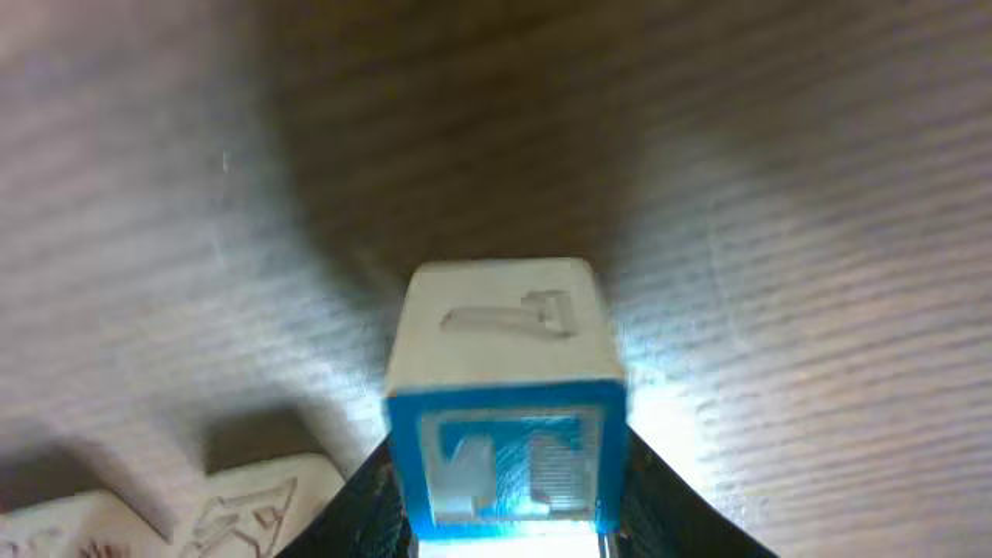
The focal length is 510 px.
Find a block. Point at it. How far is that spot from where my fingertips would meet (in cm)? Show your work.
Where the fingertips would meet: at (490, 461), depth ≈ 9.5 cm
Block: at (507, 382), depth ≈ 6.4 cm
Forward = object depth - fingertip depth = 6.4 - 9.5 = -3.1 cm
Right of the fingertips ≈ 0.2 cm
Down from the fingertips ≈ -2.1 cm
Distance = √(forward² + right² + down²) = √((-3.1)² + 0.2² + (-2.1)²) = 3.7 cm
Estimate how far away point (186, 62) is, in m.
0.070
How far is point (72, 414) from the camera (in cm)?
10.2
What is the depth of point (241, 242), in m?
0.083
